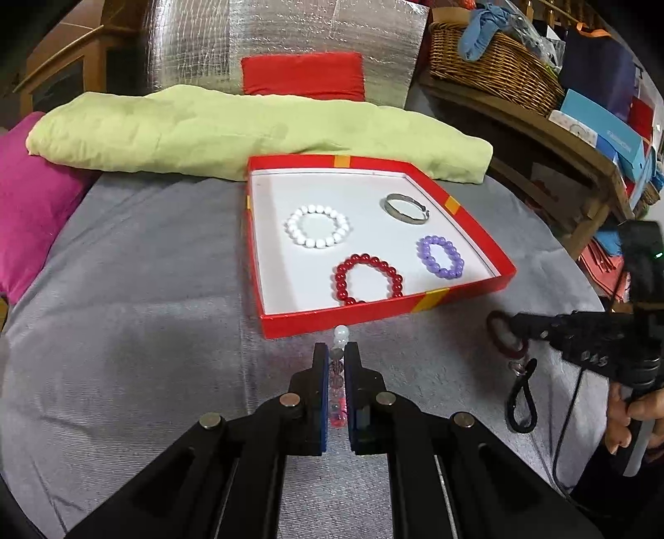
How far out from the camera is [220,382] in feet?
0.49

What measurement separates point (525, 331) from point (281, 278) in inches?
8.64

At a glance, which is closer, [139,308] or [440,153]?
[139,308]

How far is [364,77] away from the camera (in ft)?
2.31

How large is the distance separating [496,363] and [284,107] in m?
0.44

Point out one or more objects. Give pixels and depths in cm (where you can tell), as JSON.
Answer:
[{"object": "magenta cushion", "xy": [29, 203]}, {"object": "dark maroon bangle", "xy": [500, 336]}, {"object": "folded green cloth", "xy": [249, 133], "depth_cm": 28.6}, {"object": "red bead bracelet", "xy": [368, 285]}, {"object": "silver bangle", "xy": [406, 208]}, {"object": "red box lid", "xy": [332, 321]}]

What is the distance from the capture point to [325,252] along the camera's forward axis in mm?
242

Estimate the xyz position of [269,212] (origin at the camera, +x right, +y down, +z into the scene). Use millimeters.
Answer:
(-70, -82, 275)

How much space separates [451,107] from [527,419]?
1174 millimetres

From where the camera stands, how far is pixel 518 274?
11.13 inches

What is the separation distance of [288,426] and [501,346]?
0.21 meters

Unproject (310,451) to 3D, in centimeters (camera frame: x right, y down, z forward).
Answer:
(-0.7, 5.2, 6.7)

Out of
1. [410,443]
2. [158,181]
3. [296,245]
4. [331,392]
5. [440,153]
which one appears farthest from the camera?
[440,153]

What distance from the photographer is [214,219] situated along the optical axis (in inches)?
10.42

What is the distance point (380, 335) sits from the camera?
7.59 inches

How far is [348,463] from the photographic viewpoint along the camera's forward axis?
127 millimetres

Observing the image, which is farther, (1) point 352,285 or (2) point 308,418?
(1) point 352,285

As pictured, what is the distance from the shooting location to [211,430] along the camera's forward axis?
63 millimetres
